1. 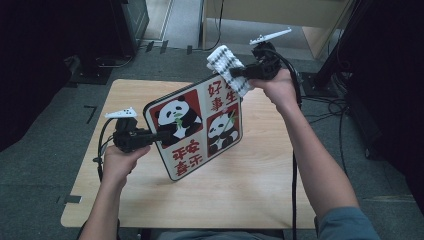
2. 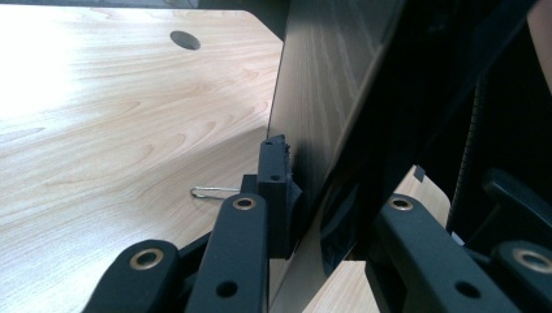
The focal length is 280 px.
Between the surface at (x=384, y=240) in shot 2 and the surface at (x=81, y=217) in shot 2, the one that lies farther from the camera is the surface at (x=81, y=217) in shot 2.
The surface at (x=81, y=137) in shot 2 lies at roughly 10.7 inches from the camera.
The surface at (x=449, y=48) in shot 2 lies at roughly 1.7 inches from the camera.
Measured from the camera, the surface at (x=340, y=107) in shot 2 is 2.4 inches away.
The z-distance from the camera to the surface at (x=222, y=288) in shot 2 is 2.1 inches.
